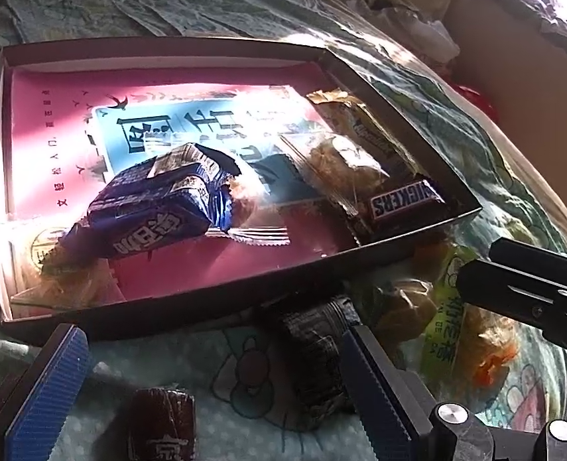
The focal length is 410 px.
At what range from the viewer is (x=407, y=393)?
8.8cm

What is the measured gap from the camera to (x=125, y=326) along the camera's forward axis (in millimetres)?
151

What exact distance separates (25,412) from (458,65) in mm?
1928

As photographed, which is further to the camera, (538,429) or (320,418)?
(538,429)

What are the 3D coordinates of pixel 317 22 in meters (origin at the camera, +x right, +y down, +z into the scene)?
(0.063, -0.323, 0.583)

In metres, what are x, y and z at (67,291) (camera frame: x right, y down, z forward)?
(-0.085, 0.025, 0.145)

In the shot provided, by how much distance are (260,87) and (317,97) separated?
0.072 metres

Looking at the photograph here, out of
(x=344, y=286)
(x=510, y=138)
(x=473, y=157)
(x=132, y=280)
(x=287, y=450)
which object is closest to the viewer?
(x=287, y=450)

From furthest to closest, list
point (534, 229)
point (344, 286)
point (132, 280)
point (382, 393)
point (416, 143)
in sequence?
1. point (534, 229)
2. point (416, 143)
3. point (344, 286)
4. point (132, 280)
5. point (382, 393)

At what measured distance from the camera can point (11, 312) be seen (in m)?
0.131

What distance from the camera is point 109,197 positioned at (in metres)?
0.163

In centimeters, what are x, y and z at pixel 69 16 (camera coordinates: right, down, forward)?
(-21.7, -22.8, 34.6)

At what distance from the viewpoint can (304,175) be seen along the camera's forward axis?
25.4 cm

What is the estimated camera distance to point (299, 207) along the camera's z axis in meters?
0.256

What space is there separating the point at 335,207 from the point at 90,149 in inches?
6.32

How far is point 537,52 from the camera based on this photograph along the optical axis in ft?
4.427

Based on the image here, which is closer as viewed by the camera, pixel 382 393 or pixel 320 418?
pixel 382 393

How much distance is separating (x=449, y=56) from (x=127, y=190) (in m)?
1.547

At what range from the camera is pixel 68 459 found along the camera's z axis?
4.66 inches

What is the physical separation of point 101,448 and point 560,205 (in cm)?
57.5

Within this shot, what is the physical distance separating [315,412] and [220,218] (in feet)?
0.319

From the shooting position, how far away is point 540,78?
1.359 metres

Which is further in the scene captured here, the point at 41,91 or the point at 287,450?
the point at 41,91
